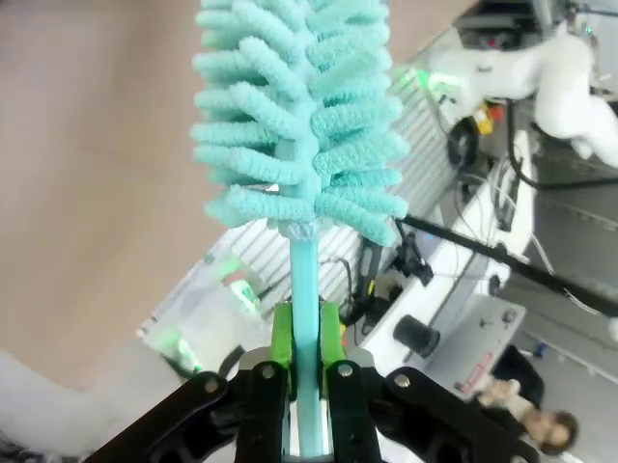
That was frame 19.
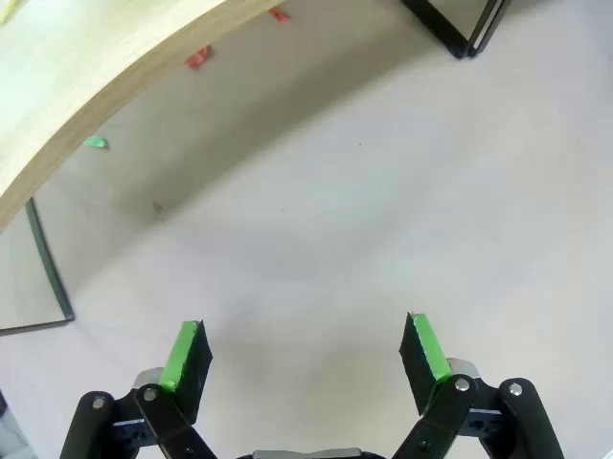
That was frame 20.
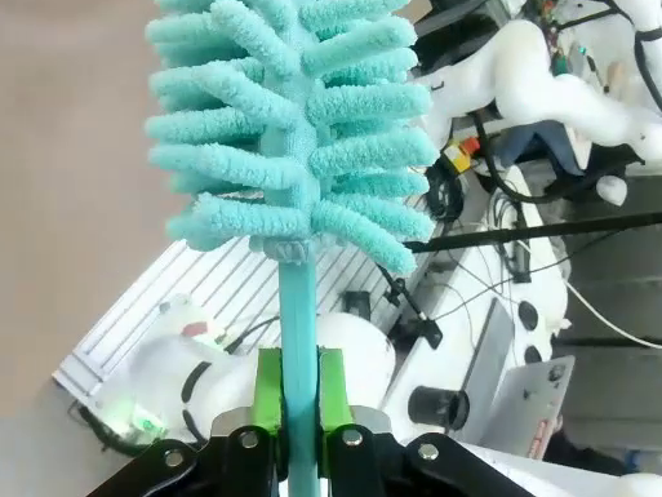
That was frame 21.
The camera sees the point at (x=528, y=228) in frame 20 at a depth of 0.223m.
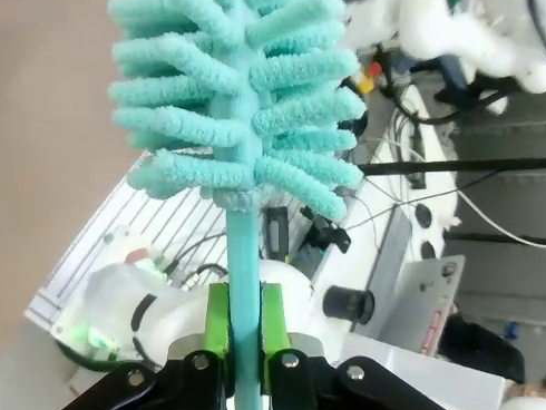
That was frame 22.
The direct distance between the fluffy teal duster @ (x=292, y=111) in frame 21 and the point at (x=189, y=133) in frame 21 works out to 0.024m.
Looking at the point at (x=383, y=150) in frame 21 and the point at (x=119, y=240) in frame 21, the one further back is the point at (x=119, y=240) in frame 21.
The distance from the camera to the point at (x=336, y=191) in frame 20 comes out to 0.238m.
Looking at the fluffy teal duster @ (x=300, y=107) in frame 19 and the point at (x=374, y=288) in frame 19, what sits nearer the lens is the fluffy teal duster @ (x=300, y=107) in frame 19.
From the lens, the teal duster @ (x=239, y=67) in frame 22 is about 0.101m away.
